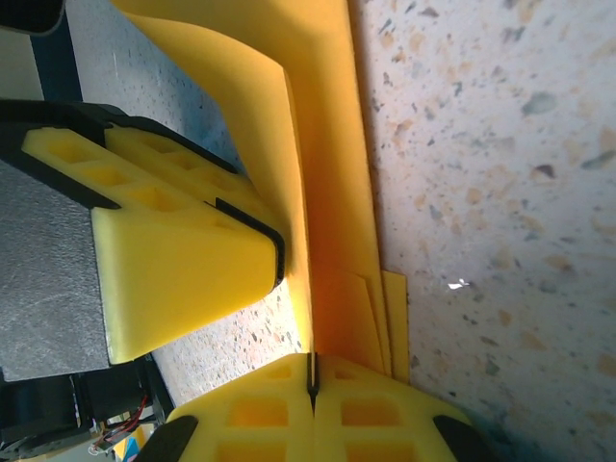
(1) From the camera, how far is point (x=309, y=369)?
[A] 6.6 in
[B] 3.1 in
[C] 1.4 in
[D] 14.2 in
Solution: [B] 3.1 in
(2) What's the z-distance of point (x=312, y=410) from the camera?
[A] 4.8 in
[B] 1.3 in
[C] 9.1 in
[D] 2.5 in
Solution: [D] 2.5 in
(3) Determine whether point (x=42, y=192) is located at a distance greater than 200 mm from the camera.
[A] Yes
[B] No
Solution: [B] No
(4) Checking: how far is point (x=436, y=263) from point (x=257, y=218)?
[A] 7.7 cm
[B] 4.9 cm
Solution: [B] 4.9 cm
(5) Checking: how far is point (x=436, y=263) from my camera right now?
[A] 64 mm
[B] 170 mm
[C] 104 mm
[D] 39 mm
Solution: [A] 64 mm
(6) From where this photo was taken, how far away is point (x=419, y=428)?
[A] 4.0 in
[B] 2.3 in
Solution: [B] 2.3 in
